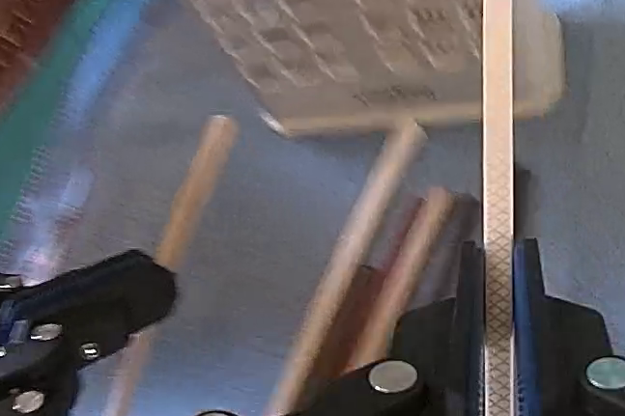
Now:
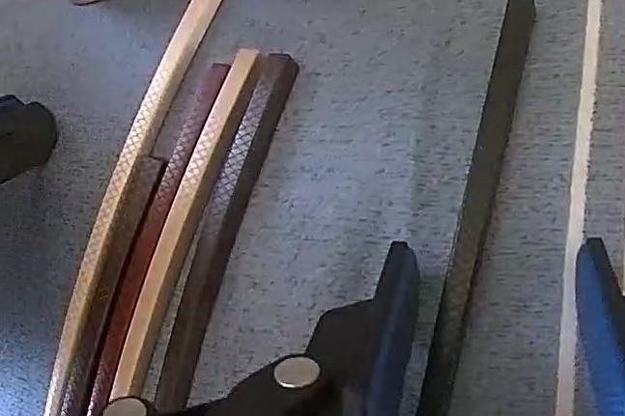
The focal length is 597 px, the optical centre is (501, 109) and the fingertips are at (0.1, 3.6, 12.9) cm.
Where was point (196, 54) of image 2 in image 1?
[396, 191]
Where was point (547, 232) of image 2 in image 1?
out of view
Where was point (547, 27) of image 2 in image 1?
out of view
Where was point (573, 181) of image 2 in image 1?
out of view
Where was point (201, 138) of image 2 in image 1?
[401, 253]
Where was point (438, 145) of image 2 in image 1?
[582, 266]
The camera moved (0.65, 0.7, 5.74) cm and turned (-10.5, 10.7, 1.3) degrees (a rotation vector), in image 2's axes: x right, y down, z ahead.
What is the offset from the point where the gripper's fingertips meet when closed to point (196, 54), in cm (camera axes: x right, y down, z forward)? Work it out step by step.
In image 1: (396, 191)
Lens distortion: too large to triangulate
Depth ~ 15.5 cm
Right of the camera ~ -8.8 cm
Down from the camera ~ -1.6 cm
Offset = (right, down, depth) - fingertips = (-8.8, -1.6, 15.5) - (0.1, 3.6, 12.9) = (-8.9, -5.2, 2.6) cm
Between the fingers? no
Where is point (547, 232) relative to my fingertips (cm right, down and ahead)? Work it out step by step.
In image 1: out of view, so can't triangulate
Depth ~ 12.8 cm
Right of the camera = (x - centre x) * depth / focal length = (547 - 501) * 12.8 / 597 = 1.0 cm
Down from the camera = (y - centre y) * depth / focal length = (232 - 109) * 12.8 / 597 = 2.6 cm
Offset = (right, down, depth) - fingertips = (1.0, 2.6, 12.8) - (0.1, 3.6, 12.9) = (0.9, -1.0, -0.1) cm
Between the fingers? yes
